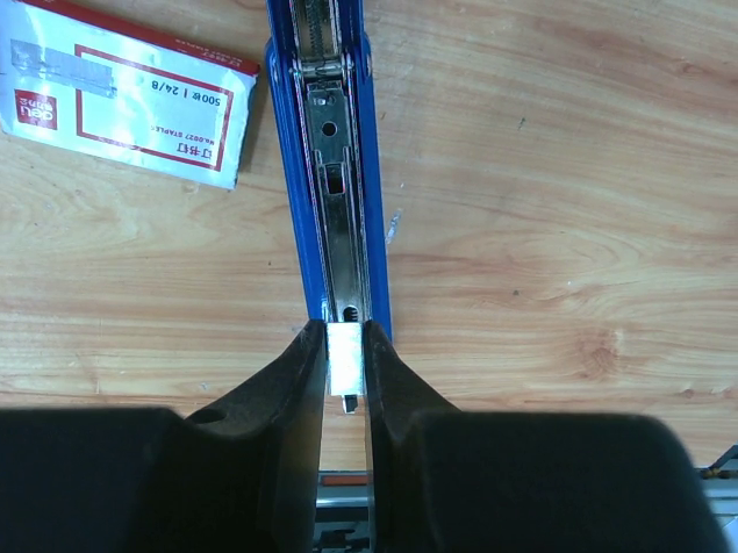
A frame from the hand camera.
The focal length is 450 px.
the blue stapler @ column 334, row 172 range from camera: 13.1 centimeters
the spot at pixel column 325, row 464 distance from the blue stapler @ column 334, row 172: 21.2 centimeters
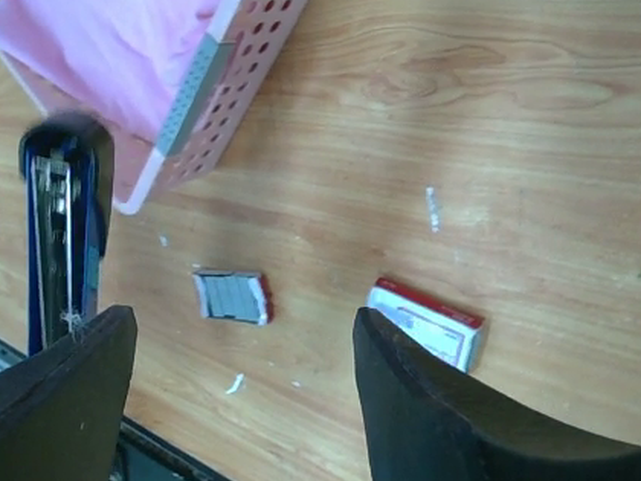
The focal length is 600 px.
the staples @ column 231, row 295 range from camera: 45.8 centimeters
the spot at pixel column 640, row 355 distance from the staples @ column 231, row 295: 27.4 centimeters
